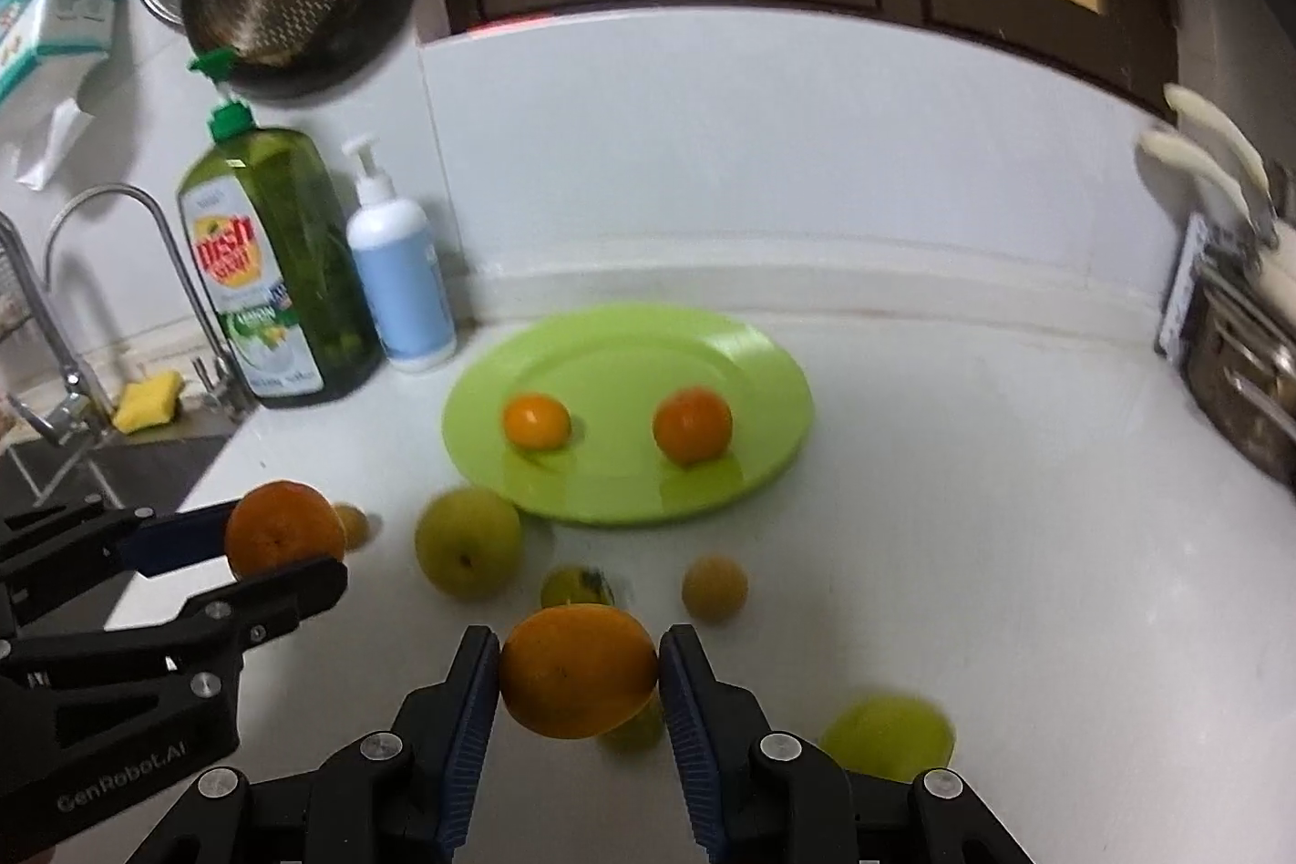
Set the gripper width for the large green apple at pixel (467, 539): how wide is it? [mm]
47 mm.
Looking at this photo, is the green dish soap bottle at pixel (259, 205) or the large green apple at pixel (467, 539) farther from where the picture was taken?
The green dish soap bottle.
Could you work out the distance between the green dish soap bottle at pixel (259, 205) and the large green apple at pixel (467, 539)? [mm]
277 mm.
